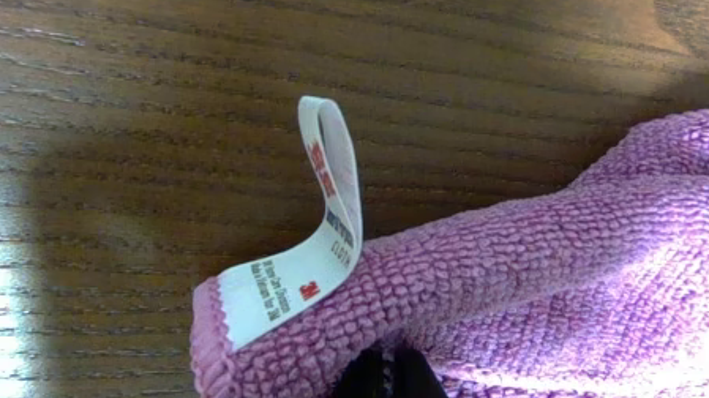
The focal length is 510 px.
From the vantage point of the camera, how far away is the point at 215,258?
0.086m

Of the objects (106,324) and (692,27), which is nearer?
(106,324)

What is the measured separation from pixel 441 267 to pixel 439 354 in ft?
0.059

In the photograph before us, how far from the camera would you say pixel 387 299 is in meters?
0.080

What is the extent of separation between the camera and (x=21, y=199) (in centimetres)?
7.5

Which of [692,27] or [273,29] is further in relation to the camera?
[692,27]

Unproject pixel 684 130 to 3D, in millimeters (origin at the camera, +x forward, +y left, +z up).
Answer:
(102, -68, 14)

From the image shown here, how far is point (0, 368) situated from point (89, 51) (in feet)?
0.162

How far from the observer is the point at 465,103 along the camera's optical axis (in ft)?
0.308

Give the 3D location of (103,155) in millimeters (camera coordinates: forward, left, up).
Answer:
(78, 37, 6)

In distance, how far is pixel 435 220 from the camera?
0.098 metres

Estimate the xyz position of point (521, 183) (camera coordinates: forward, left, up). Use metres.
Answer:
(0.102, -0.034, 0.003)

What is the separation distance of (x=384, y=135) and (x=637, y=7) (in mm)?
61

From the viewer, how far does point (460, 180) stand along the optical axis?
0.097 meters

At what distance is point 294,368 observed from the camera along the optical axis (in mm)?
75

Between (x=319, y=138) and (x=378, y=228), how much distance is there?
0.021m

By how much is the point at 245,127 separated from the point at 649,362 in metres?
0.091

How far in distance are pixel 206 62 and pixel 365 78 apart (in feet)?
0.085

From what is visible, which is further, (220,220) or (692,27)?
(692,27)

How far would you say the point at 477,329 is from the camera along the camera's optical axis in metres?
0.091

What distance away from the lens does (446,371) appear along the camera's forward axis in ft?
0.299
